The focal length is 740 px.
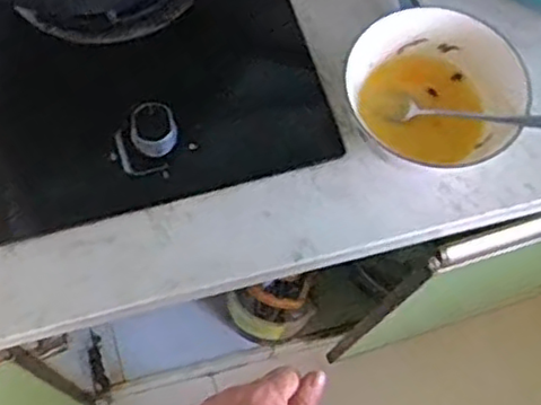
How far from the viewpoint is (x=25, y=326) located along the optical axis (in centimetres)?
60.4

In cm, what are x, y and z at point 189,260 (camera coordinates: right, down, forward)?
(-7.4, 5.0, 63.2)

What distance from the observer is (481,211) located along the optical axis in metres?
0.67

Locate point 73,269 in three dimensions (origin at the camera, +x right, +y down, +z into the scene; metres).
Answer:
(-0.172, 0.058, 0.617)

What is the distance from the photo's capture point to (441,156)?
65.6 cm

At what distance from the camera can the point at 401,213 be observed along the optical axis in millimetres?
668

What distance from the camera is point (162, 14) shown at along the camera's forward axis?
695 mm

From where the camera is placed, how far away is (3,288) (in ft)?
2.00

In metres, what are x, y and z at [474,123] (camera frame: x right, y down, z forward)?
(0.171, -0.068, 0.665)

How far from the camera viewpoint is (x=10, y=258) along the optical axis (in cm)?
61.5

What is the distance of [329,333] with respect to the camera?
4.306 ft

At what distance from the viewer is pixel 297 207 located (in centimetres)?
65.5
